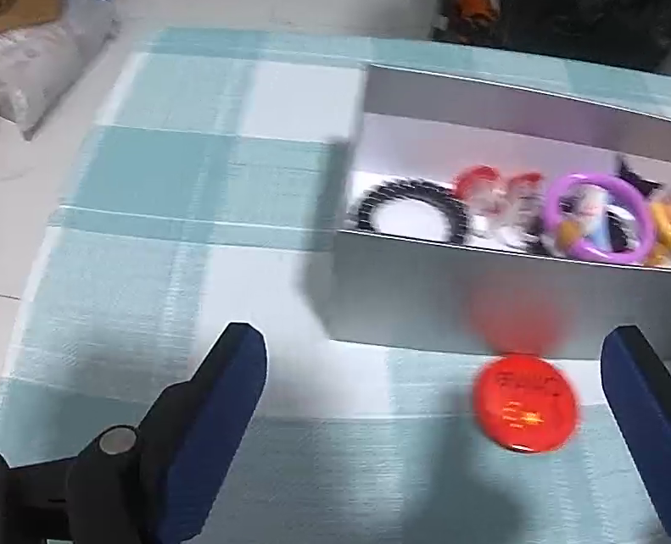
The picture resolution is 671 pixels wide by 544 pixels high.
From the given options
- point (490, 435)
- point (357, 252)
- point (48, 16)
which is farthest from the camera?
point (48, 16)

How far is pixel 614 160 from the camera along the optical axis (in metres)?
0.226

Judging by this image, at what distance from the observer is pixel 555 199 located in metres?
0.217

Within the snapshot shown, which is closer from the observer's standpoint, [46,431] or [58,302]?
[46,431]

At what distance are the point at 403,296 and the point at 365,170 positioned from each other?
94mm

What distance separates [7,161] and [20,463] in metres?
0.855

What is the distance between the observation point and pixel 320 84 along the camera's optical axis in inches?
11.76

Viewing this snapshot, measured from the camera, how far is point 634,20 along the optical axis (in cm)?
42.1

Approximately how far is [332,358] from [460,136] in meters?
0.116

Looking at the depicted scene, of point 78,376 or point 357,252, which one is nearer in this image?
point 357,252

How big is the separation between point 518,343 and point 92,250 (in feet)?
0.595

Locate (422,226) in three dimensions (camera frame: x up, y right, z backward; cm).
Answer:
(2.1, 3.9, -23.5)

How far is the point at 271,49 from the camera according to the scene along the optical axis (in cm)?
31.7

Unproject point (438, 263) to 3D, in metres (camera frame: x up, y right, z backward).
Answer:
(0.002, 0.031, -0.157)

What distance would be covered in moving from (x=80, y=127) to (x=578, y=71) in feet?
2.826

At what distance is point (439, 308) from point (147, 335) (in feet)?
0.363

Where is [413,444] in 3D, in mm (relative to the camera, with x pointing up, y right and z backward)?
(-61, 25, -176)

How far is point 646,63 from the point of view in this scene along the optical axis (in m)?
0.446

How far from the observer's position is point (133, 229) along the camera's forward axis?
0.222 metres

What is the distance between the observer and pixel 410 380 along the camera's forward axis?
0.192 m

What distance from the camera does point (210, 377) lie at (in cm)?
9.6

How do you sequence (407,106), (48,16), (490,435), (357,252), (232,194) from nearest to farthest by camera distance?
(357,252) < (490,435) < (407,106) < (232,194) < (48,16)
